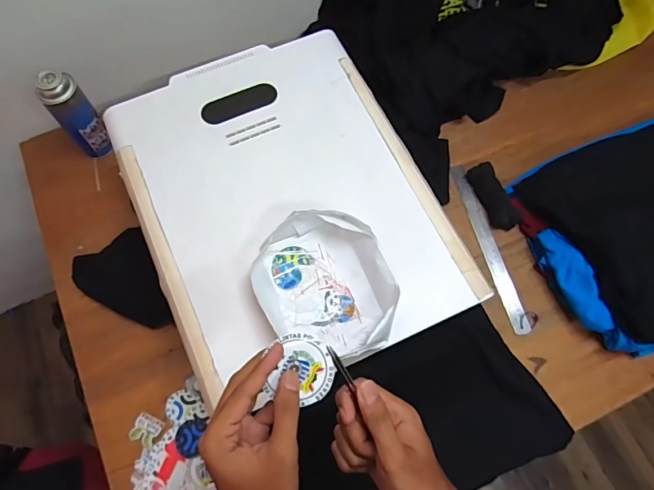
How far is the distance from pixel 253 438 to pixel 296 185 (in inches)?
14.03

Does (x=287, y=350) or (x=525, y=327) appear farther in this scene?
(x=525, y=327)

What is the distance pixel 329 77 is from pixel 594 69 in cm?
60.5

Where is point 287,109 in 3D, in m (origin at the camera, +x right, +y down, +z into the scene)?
(-0.062, -0.209, 0.648)

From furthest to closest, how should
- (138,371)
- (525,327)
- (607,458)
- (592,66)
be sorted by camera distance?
(607,458) > (592,66) > (525,327) > (138,371)

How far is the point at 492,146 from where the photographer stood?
850 millimetres

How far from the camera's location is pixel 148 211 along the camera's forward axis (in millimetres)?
582

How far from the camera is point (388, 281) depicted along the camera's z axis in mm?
526

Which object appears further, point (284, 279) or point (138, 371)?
point (138, 371)

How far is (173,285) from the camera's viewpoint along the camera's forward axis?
55.2cm

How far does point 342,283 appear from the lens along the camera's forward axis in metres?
0.56

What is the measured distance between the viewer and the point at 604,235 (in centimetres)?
70.1

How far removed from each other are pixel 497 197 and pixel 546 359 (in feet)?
0.94

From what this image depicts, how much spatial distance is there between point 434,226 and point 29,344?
1.46 m

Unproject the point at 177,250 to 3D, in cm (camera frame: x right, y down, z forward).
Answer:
(-20.6, 0.8, 56.4)

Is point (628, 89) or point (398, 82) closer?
point (398, 82)

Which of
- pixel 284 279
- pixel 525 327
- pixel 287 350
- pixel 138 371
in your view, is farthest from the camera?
pixel 525 327

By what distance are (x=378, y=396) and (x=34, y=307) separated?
1490mm

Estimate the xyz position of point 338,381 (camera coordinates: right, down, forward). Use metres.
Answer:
(0.009, 0.119, 0.368)

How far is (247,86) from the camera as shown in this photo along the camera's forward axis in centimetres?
66.1

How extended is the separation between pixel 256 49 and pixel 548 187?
0.56 meters

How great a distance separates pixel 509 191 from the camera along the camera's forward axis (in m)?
0.79

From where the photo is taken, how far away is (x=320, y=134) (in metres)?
0.63
